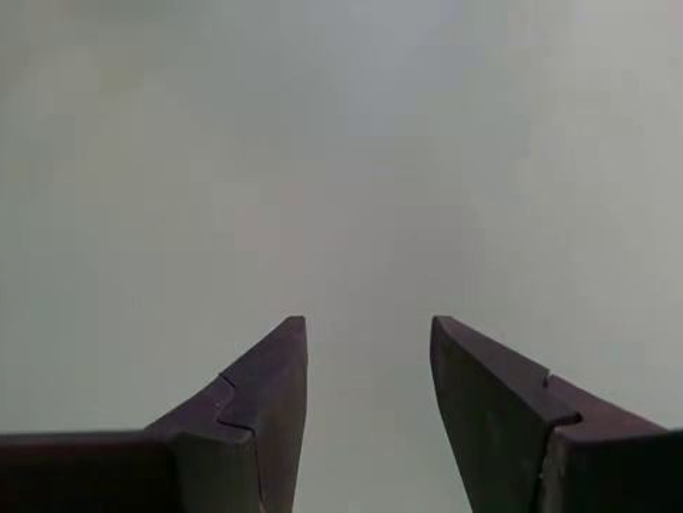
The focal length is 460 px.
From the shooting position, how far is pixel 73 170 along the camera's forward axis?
0.276 m

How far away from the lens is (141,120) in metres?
0.276

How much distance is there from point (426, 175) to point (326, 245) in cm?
6.5

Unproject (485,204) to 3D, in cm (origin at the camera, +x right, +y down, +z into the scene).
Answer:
(7.5, -2.7, 24.3)

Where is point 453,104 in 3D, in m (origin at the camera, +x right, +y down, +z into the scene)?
(0.061, -0.083, 0.255)

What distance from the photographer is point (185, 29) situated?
0.283 metres

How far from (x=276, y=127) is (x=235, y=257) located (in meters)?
0.078

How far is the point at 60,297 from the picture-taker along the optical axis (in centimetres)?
26.2

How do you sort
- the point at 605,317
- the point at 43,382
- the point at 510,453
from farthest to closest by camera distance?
the point at 43,382 > the point at 605,317 > the point at 510,453

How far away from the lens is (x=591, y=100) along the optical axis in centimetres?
24.6

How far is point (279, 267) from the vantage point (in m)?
0.250

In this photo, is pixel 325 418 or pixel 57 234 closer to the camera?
pixel 325 418

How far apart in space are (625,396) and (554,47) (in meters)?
0.184

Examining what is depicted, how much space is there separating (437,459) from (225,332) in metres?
0.125

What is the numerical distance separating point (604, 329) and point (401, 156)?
0.437 feet

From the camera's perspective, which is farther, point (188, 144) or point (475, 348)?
point (188, 144)

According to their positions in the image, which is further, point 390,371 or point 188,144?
point 188,144

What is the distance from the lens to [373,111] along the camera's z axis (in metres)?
0.259

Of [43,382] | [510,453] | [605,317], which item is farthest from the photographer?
[43,382]

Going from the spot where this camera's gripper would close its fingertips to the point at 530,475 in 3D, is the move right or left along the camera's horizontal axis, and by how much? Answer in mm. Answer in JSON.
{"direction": "right", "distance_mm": 18}

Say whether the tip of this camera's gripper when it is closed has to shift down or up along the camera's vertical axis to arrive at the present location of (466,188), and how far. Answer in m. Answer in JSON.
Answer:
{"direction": "up", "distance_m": 0.054}

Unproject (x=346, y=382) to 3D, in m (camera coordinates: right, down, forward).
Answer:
(0.002, 0.064, 0.235)

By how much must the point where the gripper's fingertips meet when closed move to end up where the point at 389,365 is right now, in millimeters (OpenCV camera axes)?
(15, 36, 124)

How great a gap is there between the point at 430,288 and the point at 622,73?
15.4 centimetres

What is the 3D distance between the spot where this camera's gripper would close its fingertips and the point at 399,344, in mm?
130

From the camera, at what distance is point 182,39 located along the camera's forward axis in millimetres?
282

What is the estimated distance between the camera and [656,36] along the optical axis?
247 millimetres
